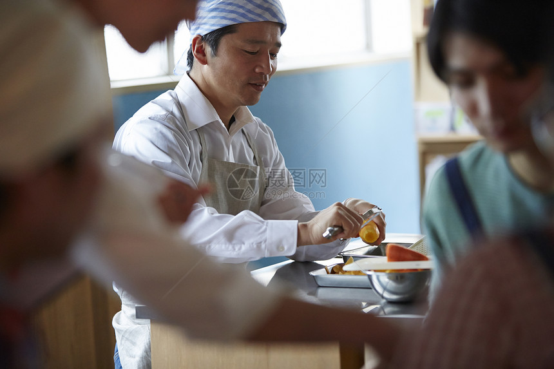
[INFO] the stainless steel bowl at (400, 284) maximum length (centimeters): 14
